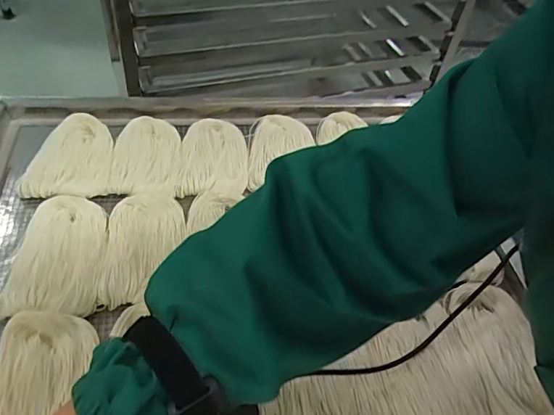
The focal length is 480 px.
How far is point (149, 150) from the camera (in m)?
0.580
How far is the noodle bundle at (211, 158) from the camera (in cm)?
60.0
